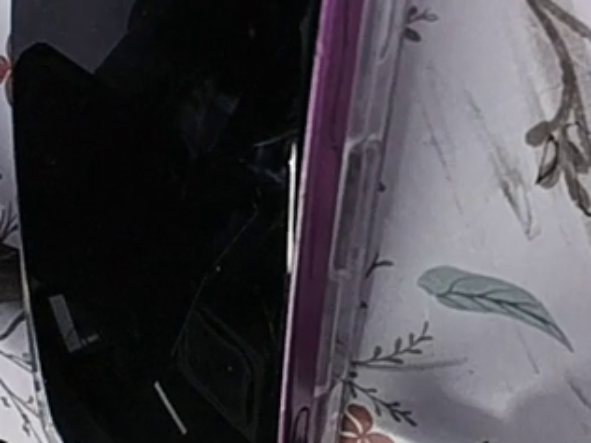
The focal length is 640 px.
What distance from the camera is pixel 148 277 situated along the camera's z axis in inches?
3.97

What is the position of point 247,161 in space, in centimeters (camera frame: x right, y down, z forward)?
(-0.6, -0.8, 8.1)

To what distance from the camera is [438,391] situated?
10.1 cm

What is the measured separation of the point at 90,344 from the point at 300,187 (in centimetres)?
6.5

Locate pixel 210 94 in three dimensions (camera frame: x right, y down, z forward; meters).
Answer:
(-0.011, -0.016, 0.082)

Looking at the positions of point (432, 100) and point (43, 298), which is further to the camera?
point (43, 298)

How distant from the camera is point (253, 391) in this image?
9.4cm

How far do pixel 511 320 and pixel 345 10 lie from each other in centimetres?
5.2

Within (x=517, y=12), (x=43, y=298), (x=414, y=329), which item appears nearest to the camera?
(x=517, y=12)

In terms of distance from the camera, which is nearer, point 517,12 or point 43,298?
point 517,12

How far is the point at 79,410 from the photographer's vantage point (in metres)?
0.132

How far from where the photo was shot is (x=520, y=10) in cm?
7.7

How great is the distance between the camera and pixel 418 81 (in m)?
0.087

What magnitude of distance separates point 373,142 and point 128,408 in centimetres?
7.2

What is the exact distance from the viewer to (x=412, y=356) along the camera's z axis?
10.1 centimetres

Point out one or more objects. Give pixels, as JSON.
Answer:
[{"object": "clear phone case", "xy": [376, 55]}]

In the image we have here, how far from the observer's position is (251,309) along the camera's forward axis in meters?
0.089
